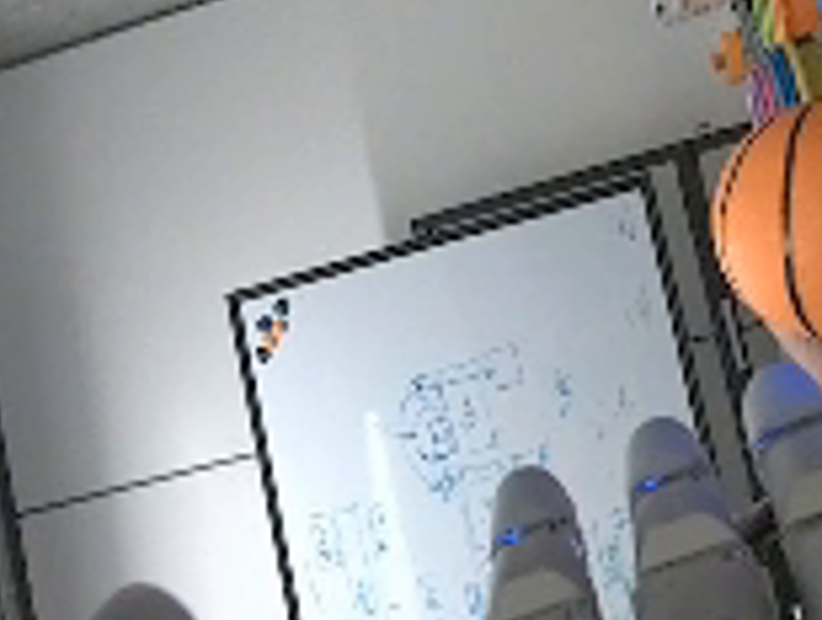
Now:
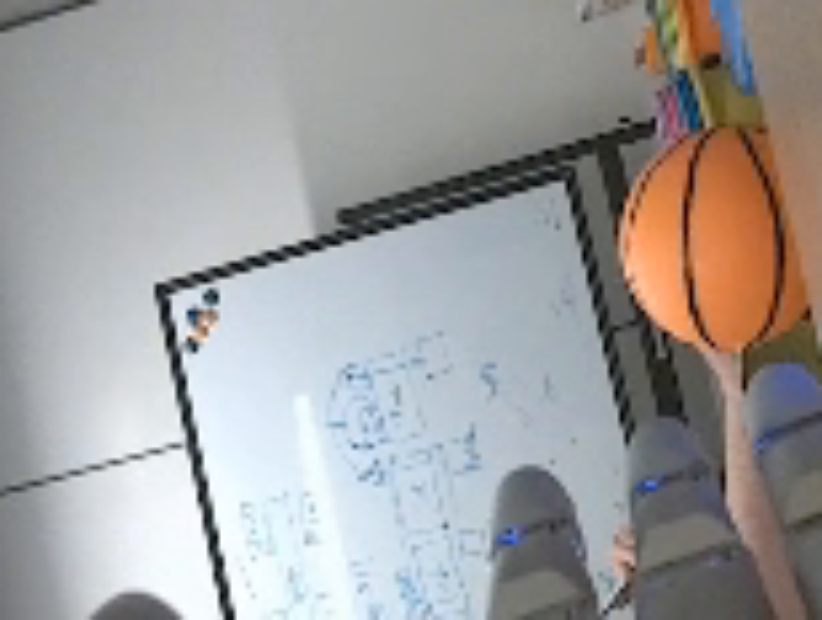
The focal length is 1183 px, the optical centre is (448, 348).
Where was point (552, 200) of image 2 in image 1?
[625, 209]
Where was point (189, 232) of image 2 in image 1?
[260, 242]
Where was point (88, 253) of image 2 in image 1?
[161, 264]
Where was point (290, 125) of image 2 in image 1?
[362, 135]
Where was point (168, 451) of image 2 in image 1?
[237, 461]
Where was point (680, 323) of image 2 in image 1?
[780, 311]
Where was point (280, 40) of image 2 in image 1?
[353, 50]
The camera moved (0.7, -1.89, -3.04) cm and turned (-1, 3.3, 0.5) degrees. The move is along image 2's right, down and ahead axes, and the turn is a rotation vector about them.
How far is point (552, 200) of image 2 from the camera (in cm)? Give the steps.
Same point in image 1: (625, 209)
Lens distortion: small, but non-square pixels can throw off triangulation
Estimated depth ≈ 205.4 cm
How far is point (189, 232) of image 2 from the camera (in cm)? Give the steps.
Same point in image 1: (260, 242)
Lens distortion: small, but non-square pixels can throw off triangulation
Estimated depth ≈ 243.5 cm
